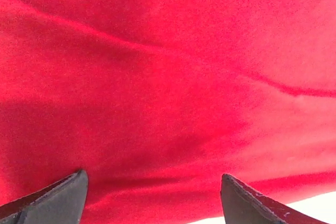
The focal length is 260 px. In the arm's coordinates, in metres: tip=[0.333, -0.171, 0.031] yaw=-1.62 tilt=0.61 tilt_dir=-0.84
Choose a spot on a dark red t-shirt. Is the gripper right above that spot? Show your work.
Dark red t-shirt: at (163, 87)
Going straight down, the gripper lands at: (143, 167)
Gap right in the image ~ 0.013 m
Gap up in the image ~ 0.049 m
Image right, in the arm's axes = (cos(yaw), sin(yaw)) = (cos(-1.62), sin(-1.62)) = (-0.049, -0.999)
Image up, in the arm's axes = (-sin(yaw), cos(yaw)) = (0.999, -0.049)
Move = gap right * image right + gap up * image up = 0.013 * (-0.049, -0.999) + 0.049 * (0.999, -0.049) = (0.048, -0.015) m
Target = tip + move = (0.333, -0.171) + (0.048, -0.015) = (0.381, -0.186) m
Length of the move = sqrt(0.048**2 + (-0.015)**2) = 0.050 m
Lined up (within 0.02 m)? 0.050 >= 0.02, so no
